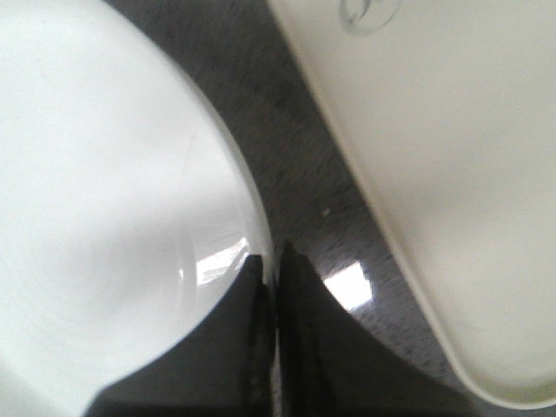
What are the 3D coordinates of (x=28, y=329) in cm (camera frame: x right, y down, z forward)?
(-9.9, 5.5, 16.9)

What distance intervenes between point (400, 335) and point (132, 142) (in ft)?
0.55

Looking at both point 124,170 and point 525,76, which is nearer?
point 124,170

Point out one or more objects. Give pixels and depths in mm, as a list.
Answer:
- tray [452, 155]: 212 mm
- white plate [105, 190]: 151 mm

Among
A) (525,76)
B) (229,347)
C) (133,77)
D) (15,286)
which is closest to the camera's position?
(229,347)

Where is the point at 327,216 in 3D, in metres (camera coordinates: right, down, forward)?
(0.027, 0.015, 0.231)

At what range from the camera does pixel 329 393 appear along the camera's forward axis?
2.38 inches

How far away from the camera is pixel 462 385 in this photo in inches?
8.50

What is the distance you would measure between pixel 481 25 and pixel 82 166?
0.622 feet

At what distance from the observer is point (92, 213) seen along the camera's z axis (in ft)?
0.50

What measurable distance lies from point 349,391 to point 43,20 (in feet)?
0.46

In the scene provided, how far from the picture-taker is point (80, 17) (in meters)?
0.13

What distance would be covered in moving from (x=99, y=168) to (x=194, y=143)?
0.04 m

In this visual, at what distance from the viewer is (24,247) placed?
16.1cm

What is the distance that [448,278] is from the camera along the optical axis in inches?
8.56

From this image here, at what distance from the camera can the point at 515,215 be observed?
0.680ft

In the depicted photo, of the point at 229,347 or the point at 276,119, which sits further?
the point at 276,119

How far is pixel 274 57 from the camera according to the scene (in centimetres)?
23.3
